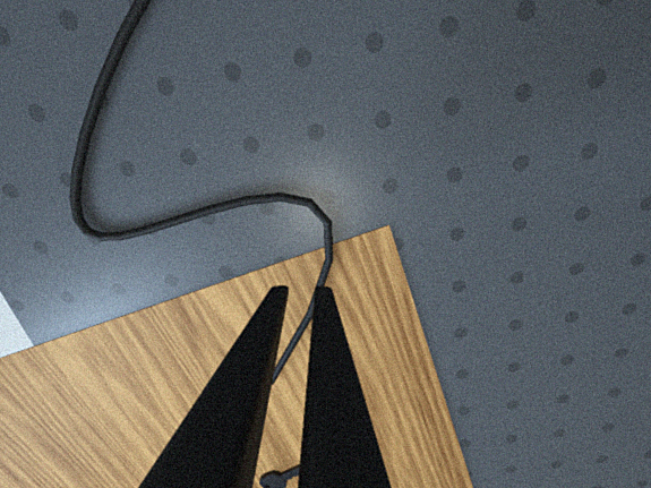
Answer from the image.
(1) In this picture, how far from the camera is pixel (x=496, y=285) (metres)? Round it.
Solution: 0.20 m
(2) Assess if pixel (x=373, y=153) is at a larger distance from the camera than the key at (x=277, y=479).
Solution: No
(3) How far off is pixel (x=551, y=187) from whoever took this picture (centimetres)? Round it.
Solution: 18 cm
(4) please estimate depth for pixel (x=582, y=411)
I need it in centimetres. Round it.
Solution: 24 cm
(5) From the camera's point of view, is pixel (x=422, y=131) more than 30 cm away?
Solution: No
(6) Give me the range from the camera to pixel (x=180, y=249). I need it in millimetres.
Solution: 196 mm
